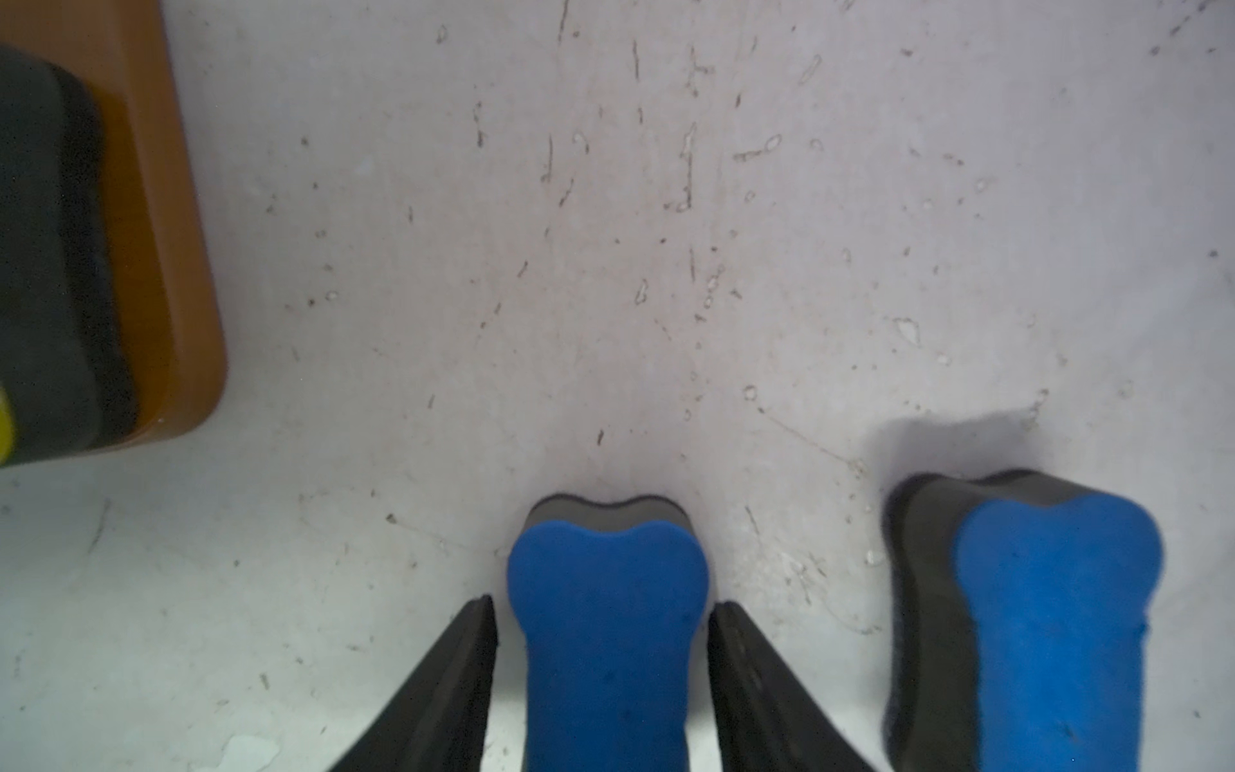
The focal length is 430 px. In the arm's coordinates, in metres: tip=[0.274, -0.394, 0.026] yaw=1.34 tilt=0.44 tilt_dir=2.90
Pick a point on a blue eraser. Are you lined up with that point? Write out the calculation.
Blue eraser: pixel (606, 634)
Going straight down, the gripper lands at: (607, 625)
Gap right in the picture: about -0.001 m
Gap up in the picture: about 0.007 m (as if seen from straight overhead; perspective puts the point's pixel below the landing spot)
Picture right, in the arm's axes = (cos(yaw), sin(yaw)) = (cos(1.34), sin(1.34)) = (0.229, 0.973)
Picture up, in the arm's axes = (-sin(yaw), cos(yaw)) = (-0.973, 0.229)
Move = gap right * picture right + gap up * picture up = -0.001 * (0.229, 0.973) + 0.007 * (-0.973, 0.229) = (-0.007, 0.001) m
New position = tip + move = (0.274, -0.394) + (-0.007, 0.001) = (0.267, -0.393) m
Distance to move = sqrt((-0.007)^2 + 0.001^2) = 0.007 m
Lined up (within 0.02 m)? 0.007 < 0.02, so yes
